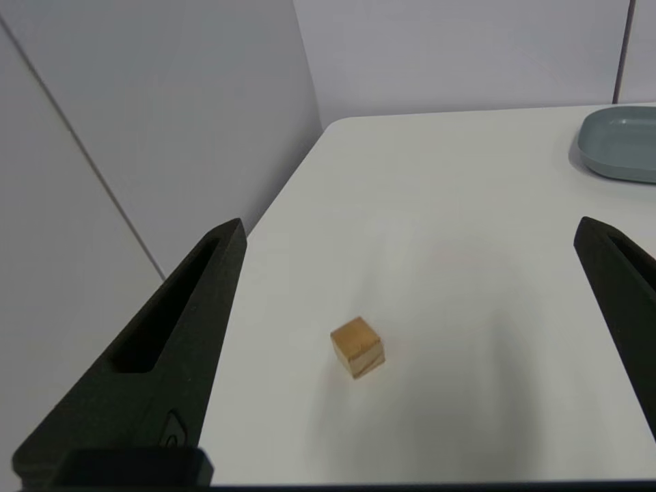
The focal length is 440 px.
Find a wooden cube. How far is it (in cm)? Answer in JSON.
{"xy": [357, 340], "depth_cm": 28.6}
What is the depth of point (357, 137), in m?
0.592
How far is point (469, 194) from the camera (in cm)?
44.2
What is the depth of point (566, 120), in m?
0.529
